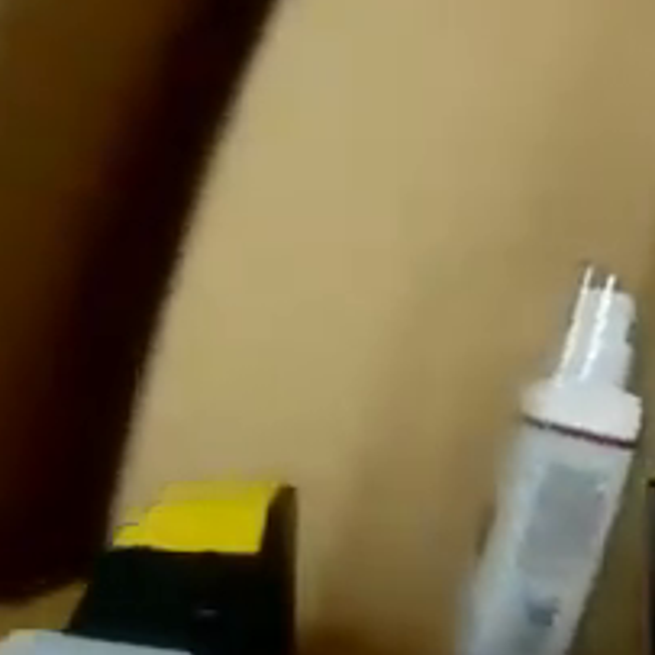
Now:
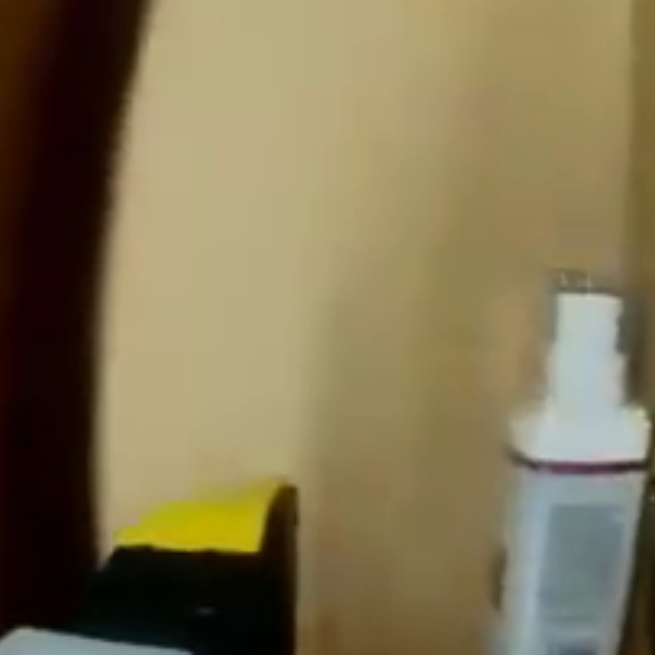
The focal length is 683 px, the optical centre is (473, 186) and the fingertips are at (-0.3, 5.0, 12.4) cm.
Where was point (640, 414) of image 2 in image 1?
[635, 400]
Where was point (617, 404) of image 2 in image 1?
[618, 387]
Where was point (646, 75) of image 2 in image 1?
out of view
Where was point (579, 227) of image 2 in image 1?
[610, 242]
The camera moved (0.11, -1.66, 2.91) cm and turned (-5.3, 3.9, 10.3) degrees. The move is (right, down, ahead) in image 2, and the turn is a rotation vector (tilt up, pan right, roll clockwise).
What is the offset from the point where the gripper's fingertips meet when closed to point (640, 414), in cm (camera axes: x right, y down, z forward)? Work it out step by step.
In image 1: (635, 400)
Lens distortion: noticeable, but triangulation still works here
With the camera's turn undone = (635, 400) rotated by (5.3, -3.9, -10.3) degrees = (612, 303)
Shift in y = 303 - 414 = -111 px
Pixels from centre = 303 - 186 = 117 px
Depth = (focal length * move down - pixels from centre * move ahead) / shift = (683 * (-1.66) - 117 * 2.91) / (-111) = (-1133.78 - 340.47) / (-111) = -1474.25 / (-111) = 13.3 cm
Right of the camera: about 3.4 cm
Down from the camera: about 4.7 cm
From the fingertips = (right, down, depth) - fingertips = (3.4, 4.7, 13.3) - (-0.3, 5.0, 12.4) = (3.7, -0.3, 0.9) cm
Is that point where the fingertips would close? maybe
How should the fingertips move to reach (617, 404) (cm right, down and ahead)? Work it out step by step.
In image 1: (618, 387)
Lens distortion: noticeable, but triangulation still works here
With the camera's turn undone = (618, 387) rotated by (5.3, -3.9, -10.3) degrees = (595, 294)
Shift in y = 294 - 404 = -110 px
Pixels from centre = 294 - 186 = 108 px
Depth = (focal length * move down - pixels from centre * move ahead) / shift = (683 * (-1.66) - 108 * 2.91) / (-110) = (-1133.78 - 314.28) / (-110) = -1448.06 / (-110) = 13.2 cm
Right of the camera: about 2.9 cm
Down from the camera: about 4.4 cm
From the fingertips = (right, down, depth) - fingertips = (2.9, 4.4, 13.2) - (-0.3, 5.0, 12.4) = (3.2, -0.6, 0.8) cm
Is that point where the fingertips would close? maybe
